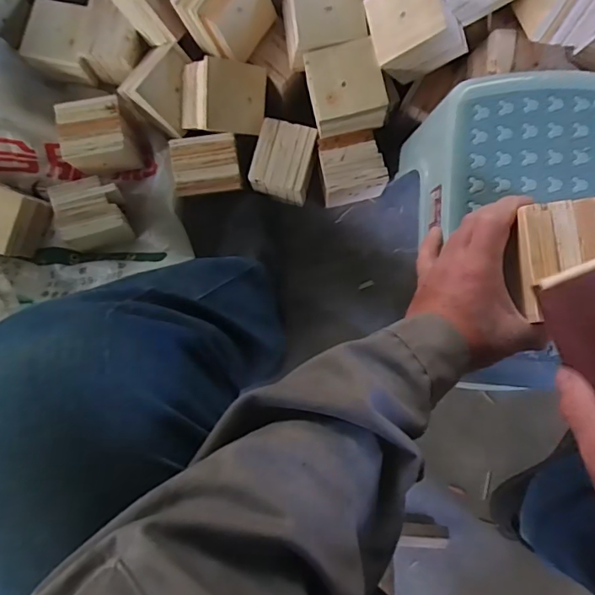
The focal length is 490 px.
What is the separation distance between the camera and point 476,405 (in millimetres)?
751

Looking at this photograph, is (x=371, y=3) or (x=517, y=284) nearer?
(x=517, y=284)

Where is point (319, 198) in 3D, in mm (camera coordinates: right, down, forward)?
(36, -159, 785)

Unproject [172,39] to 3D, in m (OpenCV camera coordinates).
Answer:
(-0.181, -0.373, 0.707)

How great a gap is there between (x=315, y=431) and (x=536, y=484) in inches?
20.32

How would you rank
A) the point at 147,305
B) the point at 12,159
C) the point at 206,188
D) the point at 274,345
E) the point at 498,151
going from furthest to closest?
the point at 12,159 > the point at 206,188 > the point at 274,345 > the point at 498,151 > the point at 147,305

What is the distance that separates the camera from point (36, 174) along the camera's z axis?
0.823m

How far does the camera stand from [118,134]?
73.9 centimetres

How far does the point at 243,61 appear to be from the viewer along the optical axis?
27.65 inches

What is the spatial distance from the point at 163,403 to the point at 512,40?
23.90 inches

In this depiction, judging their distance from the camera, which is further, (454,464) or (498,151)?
(454,464)

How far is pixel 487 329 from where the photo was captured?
38.4cm

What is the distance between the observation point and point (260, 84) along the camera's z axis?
0.706 m

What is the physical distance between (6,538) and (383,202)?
662 millimetres

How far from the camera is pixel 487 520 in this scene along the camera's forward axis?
0.738 metres

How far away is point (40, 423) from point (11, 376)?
0.030 metres

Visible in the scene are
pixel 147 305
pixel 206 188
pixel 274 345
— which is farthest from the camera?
pixel 206 188

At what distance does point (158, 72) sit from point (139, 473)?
0.619 metres

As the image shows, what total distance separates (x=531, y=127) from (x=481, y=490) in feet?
1.752

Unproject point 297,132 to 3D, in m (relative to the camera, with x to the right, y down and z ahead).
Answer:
(0.001, -0.236, 0.702)

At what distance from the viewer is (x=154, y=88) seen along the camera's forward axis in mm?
718

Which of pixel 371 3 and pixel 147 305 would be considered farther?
pixel 371 3

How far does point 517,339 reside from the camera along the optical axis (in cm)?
39.0
